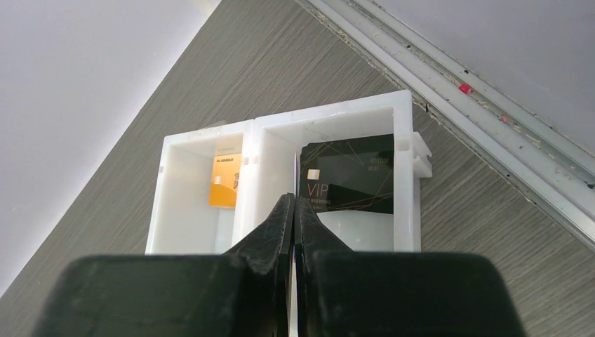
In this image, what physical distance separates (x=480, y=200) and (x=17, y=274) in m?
0.88

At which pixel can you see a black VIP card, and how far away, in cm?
(347, 175), 23.9 cm

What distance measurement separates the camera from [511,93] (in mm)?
250

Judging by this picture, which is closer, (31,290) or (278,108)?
(278,108)

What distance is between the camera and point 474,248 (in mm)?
212

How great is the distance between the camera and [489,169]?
0.22 metres

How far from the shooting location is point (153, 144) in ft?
1.50

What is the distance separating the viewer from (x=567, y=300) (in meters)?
0.18

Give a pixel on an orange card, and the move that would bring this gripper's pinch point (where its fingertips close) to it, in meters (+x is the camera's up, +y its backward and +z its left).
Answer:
[226,181], offset (0.004, -0.166, 0.073)

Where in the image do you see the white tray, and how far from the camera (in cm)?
(330,112), 20.8 cm

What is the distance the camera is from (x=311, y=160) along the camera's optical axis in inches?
10.20

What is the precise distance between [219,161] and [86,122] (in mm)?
317

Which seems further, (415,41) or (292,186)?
(415,41)

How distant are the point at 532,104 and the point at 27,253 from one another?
86.6 cm

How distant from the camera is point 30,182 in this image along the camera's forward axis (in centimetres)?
51.8

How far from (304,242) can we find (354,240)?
178mm

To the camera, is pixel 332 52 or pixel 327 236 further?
pixel 332 52

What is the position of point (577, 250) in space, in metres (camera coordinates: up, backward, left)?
(-0.049, -0.184, -0.171)

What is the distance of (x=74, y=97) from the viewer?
0.45 m

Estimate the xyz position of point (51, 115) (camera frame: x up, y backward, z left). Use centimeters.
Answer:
(8.2, -45.7, 37.7)
